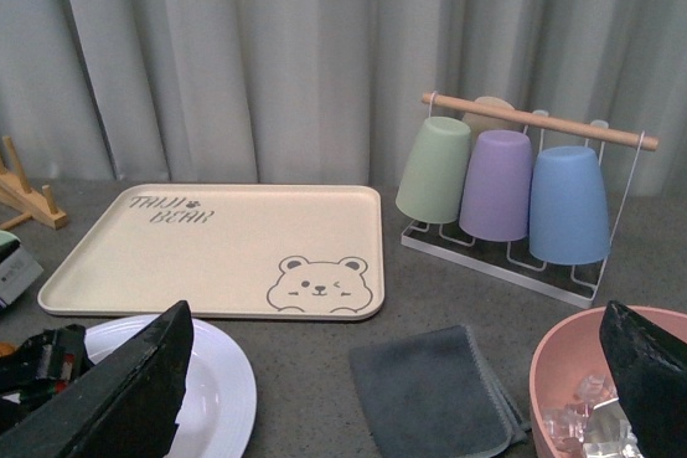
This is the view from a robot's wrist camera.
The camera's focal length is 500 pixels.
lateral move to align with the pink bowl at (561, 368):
162 mm right
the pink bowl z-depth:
387 mm
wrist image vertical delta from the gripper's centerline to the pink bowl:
237 mm down
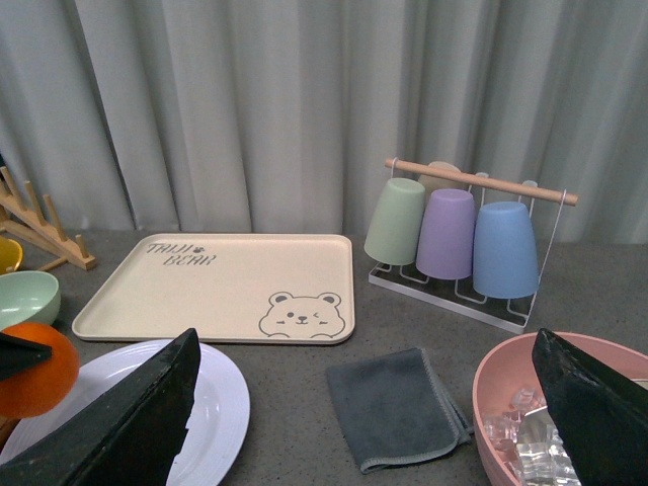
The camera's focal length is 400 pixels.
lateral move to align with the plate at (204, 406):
135 mm left
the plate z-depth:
422 mm
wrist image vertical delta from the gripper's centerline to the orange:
179 mm down
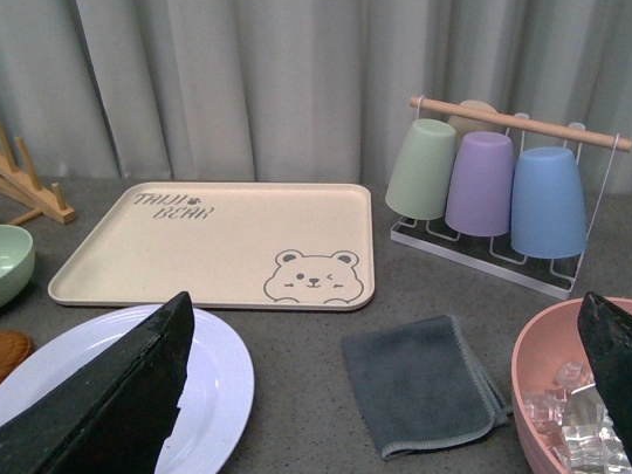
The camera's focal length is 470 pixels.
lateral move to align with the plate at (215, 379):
117 mm left
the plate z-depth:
415 mm
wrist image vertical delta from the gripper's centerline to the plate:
278 mm down
